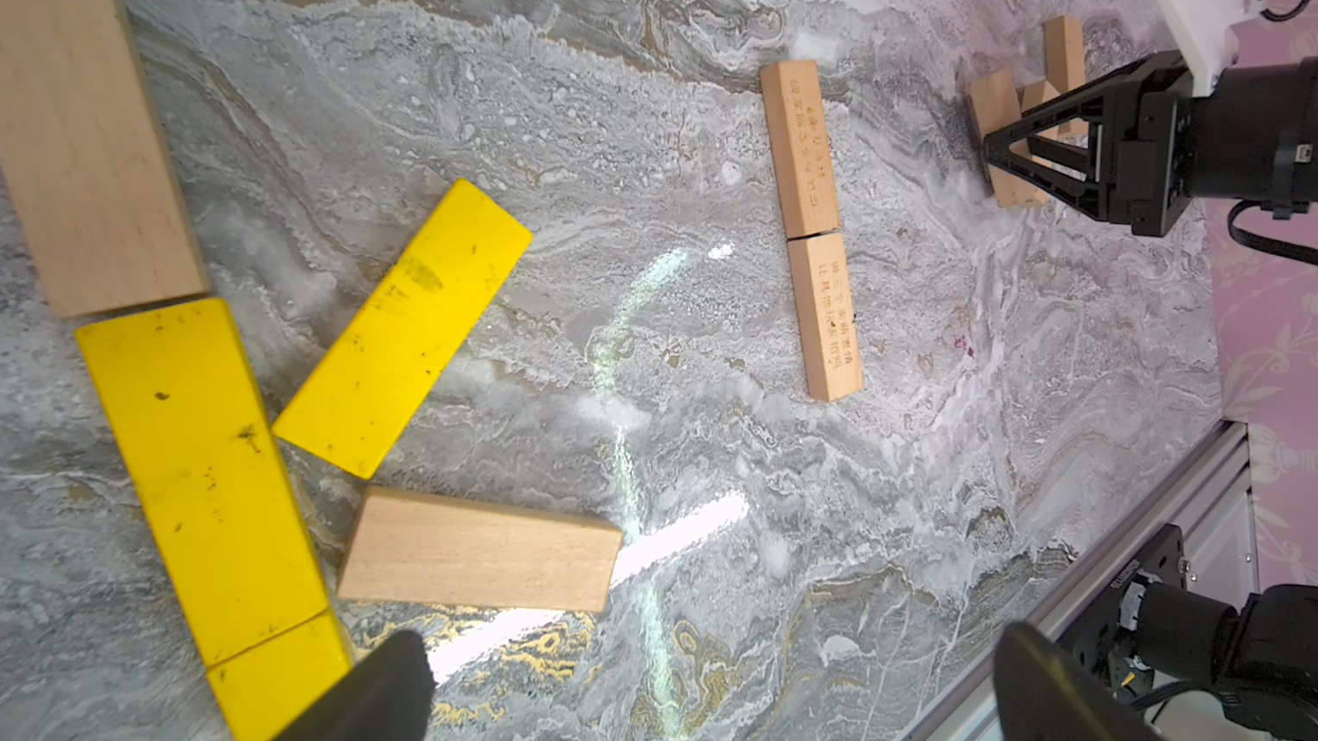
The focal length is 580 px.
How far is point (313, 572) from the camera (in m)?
0.17
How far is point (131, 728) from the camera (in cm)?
16.0
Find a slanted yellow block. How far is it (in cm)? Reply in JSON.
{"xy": [406, 326], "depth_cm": 18.3}
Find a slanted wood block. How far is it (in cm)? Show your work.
Pixel: (478, 548)
Endpoints: (351, 541), (611, 579)
Apparent span = √((611 − 351)² + (579 − 541)²) = 263 px
Real span ≈ 8.8 cm
Depth = focal length × real span ÷ apparent span = 580 × 8.8 ÷ 263 = 19.4 cm
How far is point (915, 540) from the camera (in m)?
0.34
